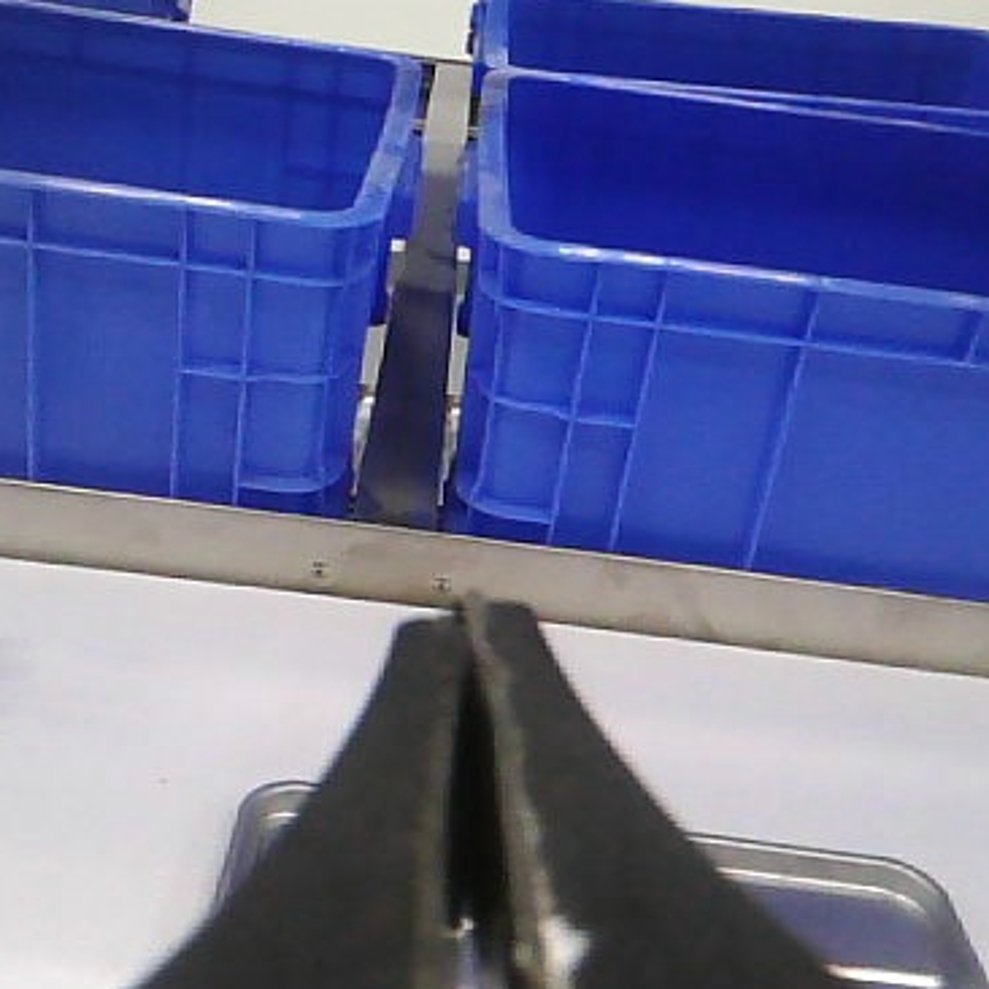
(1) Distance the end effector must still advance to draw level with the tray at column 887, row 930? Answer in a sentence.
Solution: Ignoring sideways offset, the tray at column 887, row 930 is ahead of the fingertips along the tool axis by 24.0 centimeters.
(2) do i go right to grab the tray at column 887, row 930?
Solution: yes
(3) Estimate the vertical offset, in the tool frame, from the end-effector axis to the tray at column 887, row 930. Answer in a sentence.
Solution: From the hand camera's perspective, the tray at column 887, row 930 is offset from the gripper centerline by 25.4 centimeters down.
